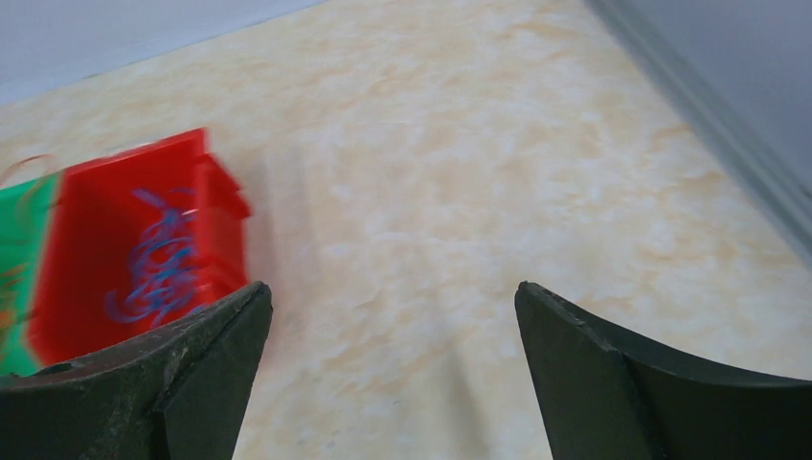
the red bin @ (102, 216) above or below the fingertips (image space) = above
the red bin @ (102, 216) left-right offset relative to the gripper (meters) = left by 0.241
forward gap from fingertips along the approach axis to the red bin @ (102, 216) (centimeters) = 14.5
